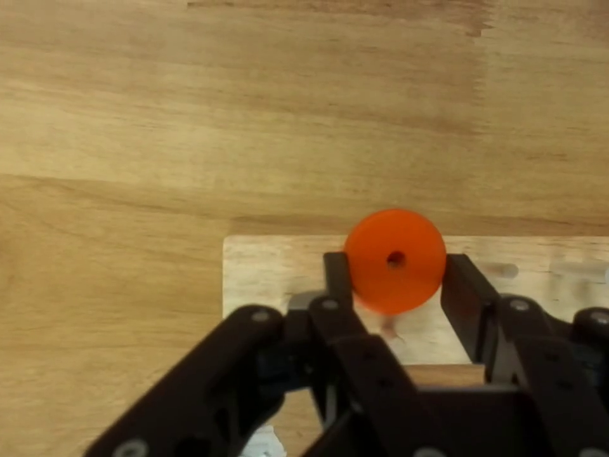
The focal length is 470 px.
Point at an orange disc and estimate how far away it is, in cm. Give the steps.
Location: (394, 249)
Endpoints: (385, 210), (409, 310)
Size in the image = sqrt((409 - 385)^2 + (310 - 210)^2) = 103 px
True size: about 3.5 cm
Distance = focal length * true size / size in the image = 470 * 3.5 / 103 = 16.0 cm
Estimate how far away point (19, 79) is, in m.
0.197
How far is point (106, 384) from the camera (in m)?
0.196
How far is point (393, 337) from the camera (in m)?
0.194
